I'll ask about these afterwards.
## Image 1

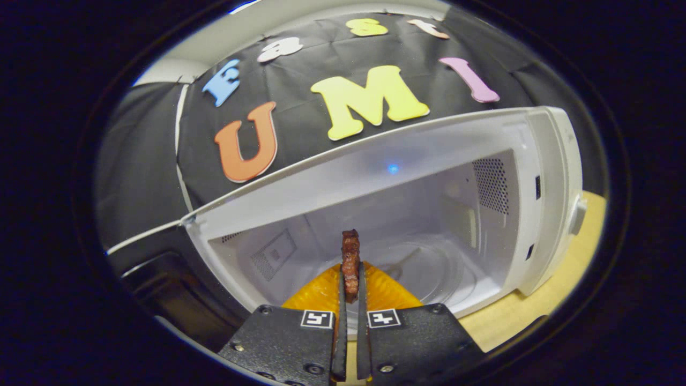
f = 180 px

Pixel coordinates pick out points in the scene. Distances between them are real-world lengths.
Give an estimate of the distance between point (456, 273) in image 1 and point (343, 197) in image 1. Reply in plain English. The distance of point (456, 273) in image 1 from point (343, 197) in image 1 is about 23.5 centimetres.
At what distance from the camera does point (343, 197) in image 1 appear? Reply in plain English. The camera is separated from point (343, 197) in image 1 by 9.2 centimetres.
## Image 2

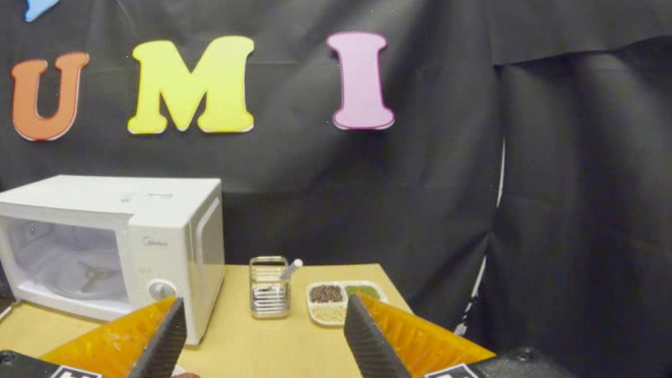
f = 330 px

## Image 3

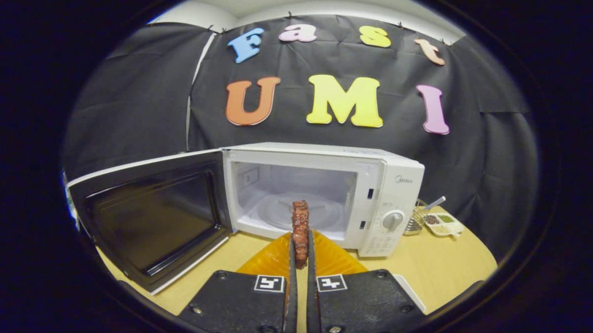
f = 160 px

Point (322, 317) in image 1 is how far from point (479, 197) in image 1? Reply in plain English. Going straight from point (479, 197) in image 1 to point (322, 317) in image 1 covers 21.9 centimetres.
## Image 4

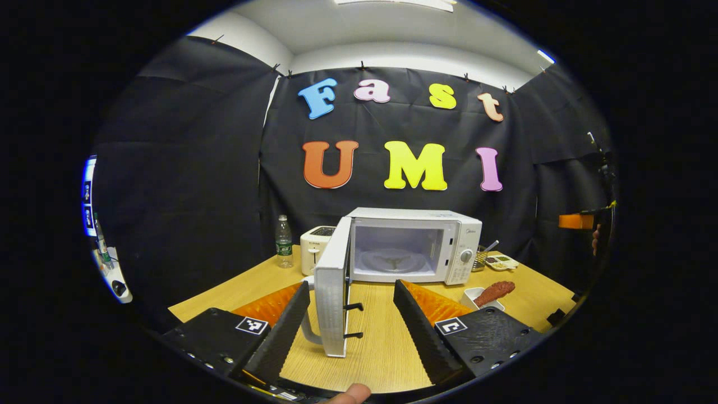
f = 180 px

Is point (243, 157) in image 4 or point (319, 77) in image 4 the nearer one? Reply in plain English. Of point (243, 157) in image 4 and point (319, 77) in image 4, nearest the camera position is point (243, 157) in image 4.
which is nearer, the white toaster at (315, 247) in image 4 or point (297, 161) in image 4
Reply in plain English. For the white toaster at (315, 247) in image 4 versus point (297, 161) in image 4, closer to the camera is the white toaster at (315, 247) in image 4.
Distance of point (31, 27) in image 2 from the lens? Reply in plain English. In camera coordinates, point (31, 27) in image 2 has a depth of 52.8 centimetres.
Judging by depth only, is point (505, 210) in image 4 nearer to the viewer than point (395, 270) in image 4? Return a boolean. False
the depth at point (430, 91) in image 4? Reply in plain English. The camera is separated from point (430, 91) in image 4 by 84.5 centimetres.
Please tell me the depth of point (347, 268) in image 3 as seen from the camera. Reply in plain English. The camera sees point (347, 268) in image 3 at a depth of 7.5 centimetres.
